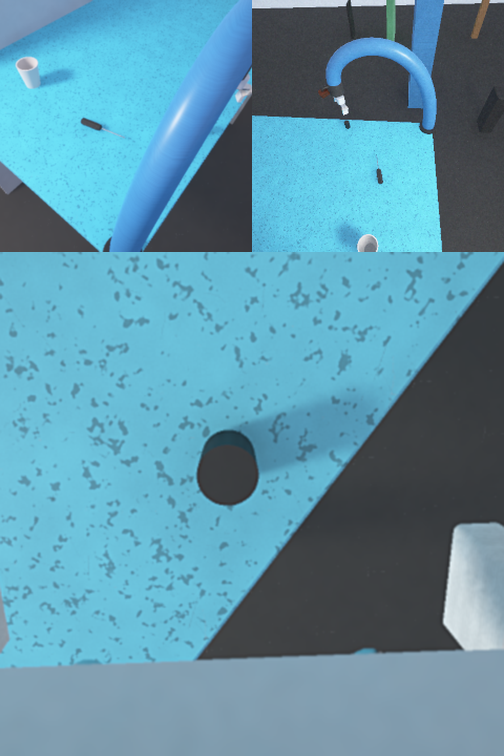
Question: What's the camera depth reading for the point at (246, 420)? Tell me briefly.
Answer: About 257 millimeters.

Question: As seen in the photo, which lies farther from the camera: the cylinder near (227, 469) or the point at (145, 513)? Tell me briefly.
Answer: The point at (145, 513), by depth.

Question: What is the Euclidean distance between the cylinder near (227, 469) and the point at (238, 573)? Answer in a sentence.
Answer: My estimate is 80 millimeters.

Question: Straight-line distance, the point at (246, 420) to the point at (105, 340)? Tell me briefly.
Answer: approx 78 millimeters

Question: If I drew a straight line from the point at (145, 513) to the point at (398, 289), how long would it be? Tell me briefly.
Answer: approx 166 millimeters

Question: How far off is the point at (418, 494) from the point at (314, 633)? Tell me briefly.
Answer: approx 435 millimeters

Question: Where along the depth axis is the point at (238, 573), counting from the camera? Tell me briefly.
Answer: 282 millimeters, roughly.

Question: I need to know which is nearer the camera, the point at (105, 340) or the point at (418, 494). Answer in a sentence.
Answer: The nearer one is the point at (105, 340).

